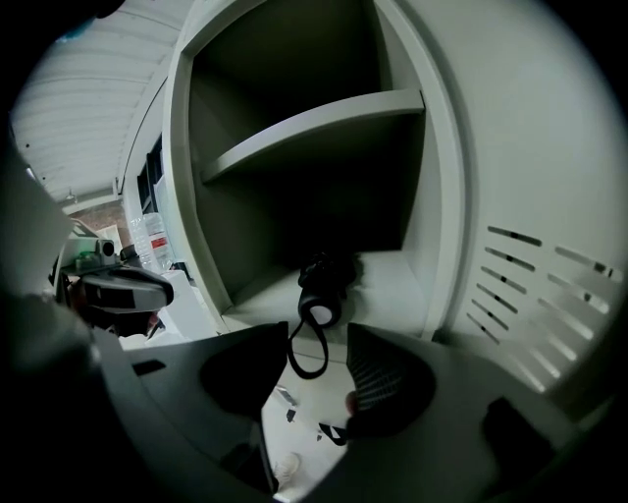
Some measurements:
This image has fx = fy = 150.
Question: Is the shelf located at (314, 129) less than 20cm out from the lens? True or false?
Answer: true

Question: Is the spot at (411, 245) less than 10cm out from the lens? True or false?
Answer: false

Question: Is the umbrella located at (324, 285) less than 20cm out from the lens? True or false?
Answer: true

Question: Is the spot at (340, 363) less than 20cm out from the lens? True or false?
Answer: true

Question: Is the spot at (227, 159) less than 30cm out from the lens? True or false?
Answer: true

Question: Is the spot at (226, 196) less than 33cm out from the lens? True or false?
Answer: true

